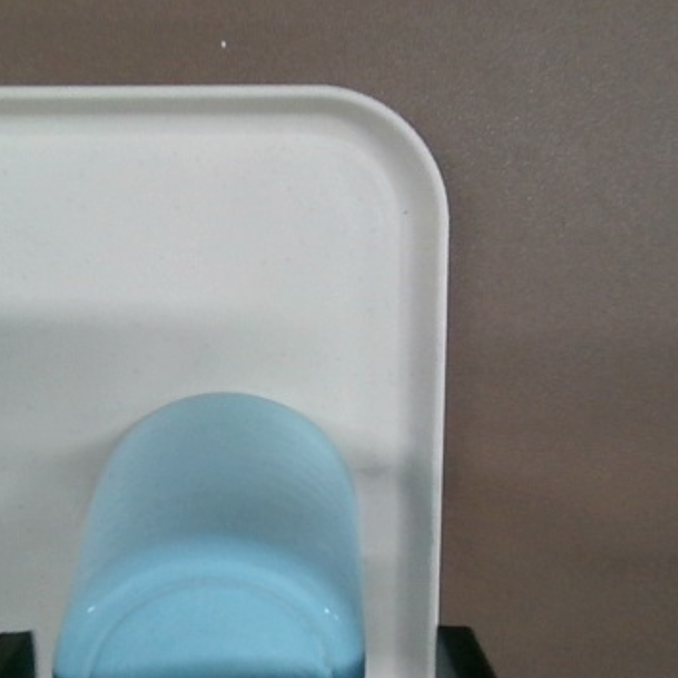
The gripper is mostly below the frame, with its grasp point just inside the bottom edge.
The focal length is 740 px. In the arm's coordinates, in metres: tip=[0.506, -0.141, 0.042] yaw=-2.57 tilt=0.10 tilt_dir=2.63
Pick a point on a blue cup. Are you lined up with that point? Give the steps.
Blue cup: pixel (212, 648)
Going straight down, the gripper lands at: (238, 649)
Offset right in the picture ≈ -0.002 m
Offset up in the picture ≈ 0.023 m
Picture right, in the arm's axes = (cos(yaw), sin(yaw)) = (cos(-2.57), sin(-2.57)) = (-0.841, -0.541)
Picture up, in the arm's axes = (-sin(yaw), cos(yaw)) = (0.541, -0.841)
Move = offset right × picture right + offset up × picture up = -0.002 × (-0.841, -0.541) + 0.023 × (0.541, -0.841) = (0.014, -0.018) m
Target = tip + move = (0.506, -0.141) + (0.014, -0.018) = (0.520, -0.159) m
Length of the move = √(0.014² + (-0.018)²) = 0.023 m
Lined up (within 0.02 m)? 0.023 ≥ 0.02, so no
